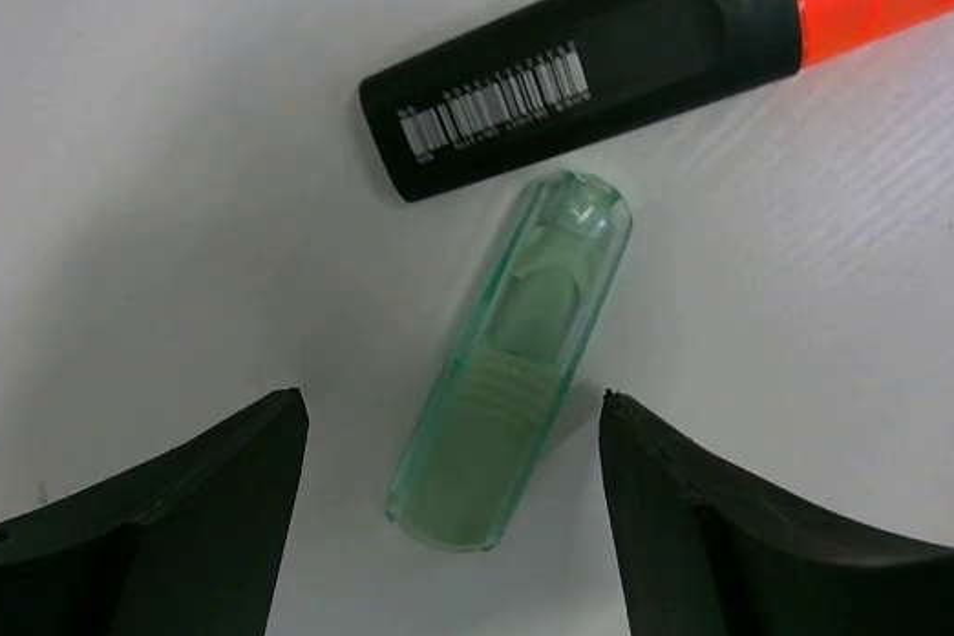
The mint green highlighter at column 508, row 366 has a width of 25 mm.
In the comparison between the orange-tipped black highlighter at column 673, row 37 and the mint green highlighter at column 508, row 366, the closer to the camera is the orange-tipped black highlighter.
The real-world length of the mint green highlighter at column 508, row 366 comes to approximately 84 mm.
